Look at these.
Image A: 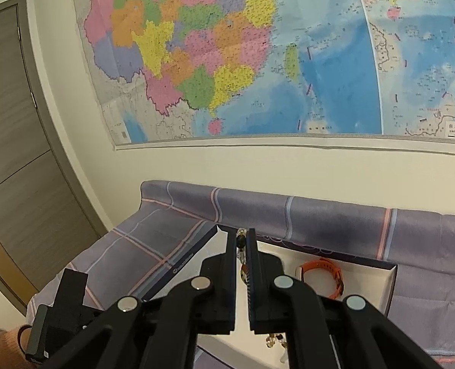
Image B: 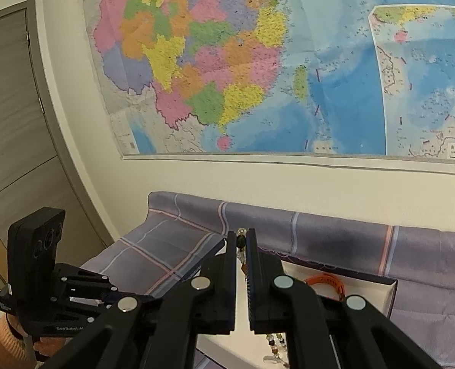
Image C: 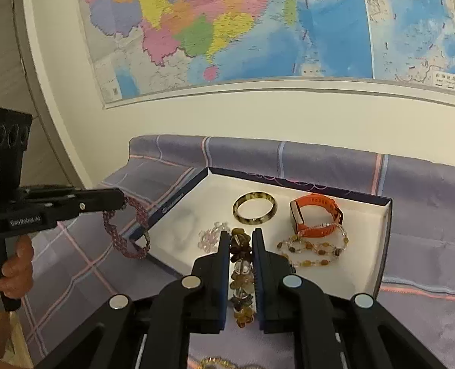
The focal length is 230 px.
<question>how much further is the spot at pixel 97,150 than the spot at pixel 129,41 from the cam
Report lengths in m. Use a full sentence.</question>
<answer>Measured from the camera, the spot at pixel 97,150 sits behind the spot at pixel 129,41 by 0.524 meters.</answer>
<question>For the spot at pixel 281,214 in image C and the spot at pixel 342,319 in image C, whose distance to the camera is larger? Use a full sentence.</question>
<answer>Of the spot at pixel 281,214 in image C and the spot at pixel 342,319 in image C, the camera is farther from the spot at pixel 281,214 in image C.</answer>
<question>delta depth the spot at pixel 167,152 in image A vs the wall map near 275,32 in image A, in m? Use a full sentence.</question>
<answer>The depth of the spot at pixel 167,152 in image A exceeds that of the wall map near 275,32 in image A by 0.306 meters.</answer>
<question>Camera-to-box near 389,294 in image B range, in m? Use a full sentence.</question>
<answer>The box near 389,294 in image B has a depth from the camera of 0.226 meters.</answer>
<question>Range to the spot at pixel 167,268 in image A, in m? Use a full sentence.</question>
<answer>The spot at pixel 167,268 in image A lies at roughly 0.386 meters from the camera.</answer>
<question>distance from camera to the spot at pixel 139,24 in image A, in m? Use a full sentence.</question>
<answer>The spot at pixel 139,24 in image A has a depth from the camera of 0.379 meters.</answer>
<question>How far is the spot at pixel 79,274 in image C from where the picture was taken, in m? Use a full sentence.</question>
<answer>From where the picture was taken, the spot at pixel 79,274 in image C is about 0.293 meters away.</answer>
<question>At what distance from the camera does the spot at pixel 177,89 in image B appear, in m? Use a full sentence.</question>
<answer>The spot at pixel 177,89 in image B sits 0.436 meters from the camera.</answer>
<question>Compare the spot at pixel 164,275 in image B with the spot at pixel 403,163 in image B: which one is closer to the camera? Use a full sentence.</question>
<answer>Comparing how far the spot at pixel 164,275 in image B and the spot at pixel 403,163 in image B are from the camera, the nearer is the spot at pixel 403,163 in image B.</answer>
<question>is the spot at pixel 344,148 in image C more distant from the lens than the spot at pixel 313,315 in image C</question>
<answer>Yes.</answer>
